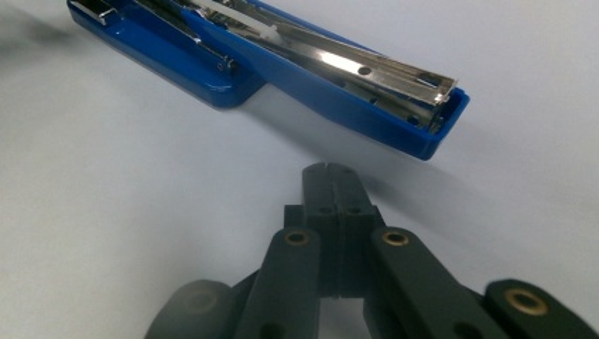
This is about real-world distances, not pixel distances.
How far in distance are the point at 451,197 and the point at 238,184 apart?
0.268ft

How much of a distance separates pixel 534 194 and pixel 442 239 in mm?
43

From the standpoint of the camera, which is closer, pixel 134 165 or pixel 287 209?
pixel 287 209

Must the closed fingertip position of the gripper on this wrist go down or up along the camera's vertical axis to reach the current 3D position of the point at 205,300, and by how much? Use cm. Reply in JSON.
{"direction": "down", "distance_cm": 1.6}

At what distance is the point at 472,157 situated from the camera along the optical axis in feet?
0.412

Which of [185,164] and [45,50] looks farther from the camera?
[45,50]

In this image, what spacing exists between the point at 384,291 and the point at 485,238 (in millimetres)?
69

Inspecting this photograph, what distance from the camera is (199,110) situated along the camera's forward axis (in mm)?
140

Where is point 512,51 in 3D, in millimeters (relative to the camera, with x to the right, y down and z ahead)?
(111, -61, 159)

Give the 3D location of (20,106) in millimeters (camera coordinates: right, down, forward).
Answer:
(-131, -29, 143)

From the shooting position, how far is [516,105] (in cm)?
14.0

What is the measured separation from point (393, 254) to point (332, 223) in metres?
0.016

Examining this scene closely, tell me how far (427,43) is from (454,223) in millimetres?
103

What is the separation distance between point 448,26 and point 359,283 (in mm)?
161

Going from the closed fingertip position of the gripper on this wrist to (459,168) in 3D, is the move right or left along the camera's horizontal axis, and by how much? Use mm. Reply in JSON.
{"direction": "right", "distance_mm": 56}

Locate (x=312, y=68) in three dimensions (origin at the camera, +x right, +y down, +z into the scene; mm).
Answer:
(5, -35, 109)

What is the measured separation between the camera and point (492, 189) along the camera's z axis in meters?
0.118

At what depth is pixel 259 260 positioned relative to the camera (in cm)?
10.5

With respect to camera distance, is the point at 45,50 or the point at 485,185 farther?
the point at 45,50

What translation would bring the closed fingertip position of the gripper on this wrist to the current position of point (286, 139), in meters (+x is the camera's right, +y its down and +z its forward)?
(-0.014, -0.019, 0.019)

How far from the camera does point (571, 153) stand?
0.413 ft

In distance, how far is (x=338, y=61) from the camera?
4.10 inches

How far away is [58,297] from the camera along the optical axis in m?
0.099

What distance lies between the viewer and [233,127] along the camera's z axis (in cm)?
13.5

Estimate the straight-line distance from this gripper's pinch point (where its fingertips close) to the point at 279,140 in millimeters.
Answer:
31

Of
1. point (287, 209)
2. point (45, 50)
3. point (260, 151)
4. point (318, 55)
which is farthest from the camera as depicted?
point (45, 50)

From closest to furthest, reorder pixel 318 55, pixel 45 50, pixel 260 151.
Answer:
pixel 318 55 → pixel 260 151 → pixel 45 50
